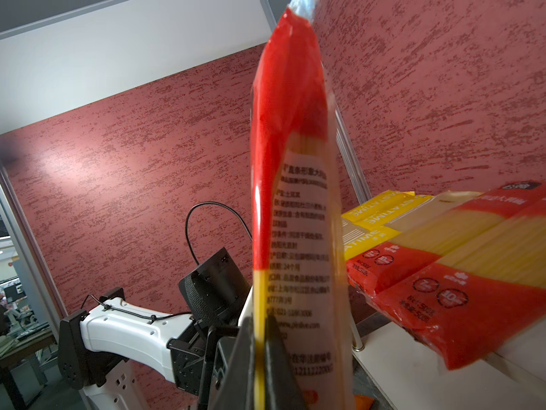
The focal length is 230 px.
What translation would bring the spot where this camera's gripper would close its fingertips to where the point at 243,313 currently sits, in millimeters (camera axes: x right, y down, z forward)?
(-24, 61, 153)

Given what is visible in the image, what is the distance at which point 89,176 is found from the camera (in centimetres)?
65.2

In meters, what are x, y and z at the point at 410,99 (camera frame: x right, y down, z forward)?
(0.315, -0.230, 0.556)

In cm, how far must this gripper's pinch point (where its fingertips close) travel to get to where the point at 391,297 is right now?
19.1

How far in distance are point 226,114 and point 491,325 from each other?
0.745 metres

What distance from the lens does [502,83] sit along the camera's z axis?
399 mm

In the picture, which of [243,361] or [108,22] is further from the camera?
[108,22]

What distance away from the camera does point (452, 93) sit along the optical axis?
1.546 feet

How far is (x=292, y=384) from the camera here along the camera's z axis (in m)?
0.064

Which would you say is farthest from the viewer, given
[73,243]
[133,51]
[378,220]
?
[133,51]

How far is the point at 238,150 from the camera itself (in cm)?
75.9

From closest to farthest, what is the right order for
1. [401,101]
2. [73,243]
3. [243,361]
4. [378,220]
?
1. [243,361]
2. [378,220]
3. [401,101]
4. [73,243]

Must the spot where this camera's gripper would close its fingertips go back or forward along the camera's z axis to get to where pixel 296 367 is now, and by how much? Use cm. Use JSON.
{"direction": "back", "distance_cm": 2.0}

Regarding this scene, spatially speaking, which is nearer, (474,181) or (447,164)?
(474,181)

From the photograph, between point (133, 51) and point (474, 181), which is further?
point (133, 51)

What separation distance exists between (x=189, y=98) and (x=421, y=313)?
770 mm

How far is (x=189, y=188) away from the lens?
72.1 centimetres

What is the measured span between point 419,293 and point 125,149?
0.782 metres

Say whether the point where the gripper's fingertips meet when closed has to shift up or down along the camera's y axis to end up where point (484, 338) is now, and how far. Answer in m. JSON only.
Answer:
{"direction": "down", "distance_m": 0.040}

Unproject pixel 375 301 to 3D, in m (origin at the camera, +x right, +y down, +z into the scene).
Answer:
(0.104, 0.093, 0.250)

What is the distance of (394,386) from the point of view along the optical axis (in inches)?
19.29

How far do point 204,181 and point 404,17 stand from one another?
62.2 cm

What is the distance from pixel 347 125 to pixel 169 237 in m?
0.687

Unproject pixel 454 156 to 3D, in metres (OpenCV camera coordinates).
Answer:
(0.383, -0.097, 0.519)

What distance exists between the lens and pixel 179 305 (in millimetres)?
713

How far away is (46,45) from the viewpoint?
63.3 cm

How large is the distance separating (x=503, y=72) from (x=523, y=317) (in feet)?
1.285
